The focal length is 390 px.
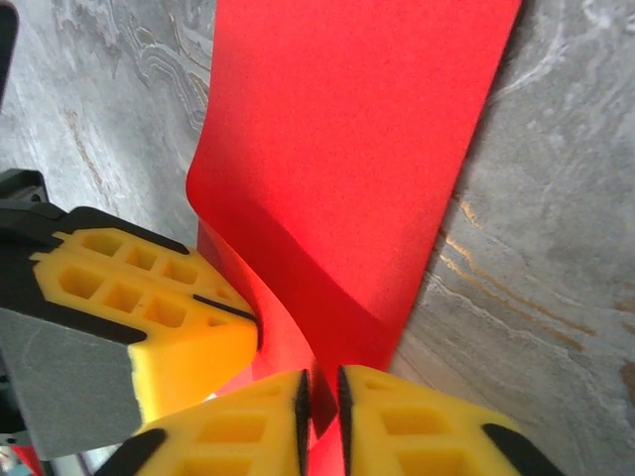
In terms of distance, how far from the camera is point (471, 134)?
2.88 inches

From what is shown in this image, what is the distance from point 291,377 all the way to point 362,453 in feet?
0.090

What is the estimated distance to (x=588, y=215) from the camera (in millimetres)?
63

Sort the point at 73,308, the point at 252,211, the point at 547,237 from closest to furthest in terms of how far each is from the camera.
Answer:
the point at 547,237 < the point at 73,308 < the point at 252,211

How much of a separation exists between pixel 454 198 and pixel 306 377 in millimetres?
53

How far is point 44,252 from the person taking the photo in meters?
0.106

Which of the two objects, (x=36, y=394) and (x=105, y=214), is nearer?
(x=36, y=394)

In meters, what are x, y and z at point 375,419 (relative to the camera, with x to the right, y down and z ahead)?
(0.010, 0.031, 0.066)

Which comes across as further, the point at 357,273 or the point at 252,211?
the point at 252,211

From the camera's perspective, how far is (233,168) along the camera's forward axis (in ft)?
0.410

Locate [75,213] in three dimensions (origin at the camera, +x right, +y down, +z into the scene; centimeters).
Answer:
(-7.9, -0.8, 12.5)

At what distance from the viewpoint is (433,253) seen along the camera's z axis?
0.085 metres

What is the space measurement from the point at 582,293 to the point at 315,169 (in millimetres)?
65

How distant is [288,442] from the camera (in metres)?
0.063

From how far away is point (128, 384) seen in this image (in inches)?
3.93

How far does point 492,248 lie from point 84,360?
98 millimetres

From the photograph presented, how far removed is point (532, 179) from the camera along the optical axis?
68 mm

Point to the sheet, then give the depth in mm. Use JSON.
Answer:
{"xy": [347, 149], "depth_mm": 93}
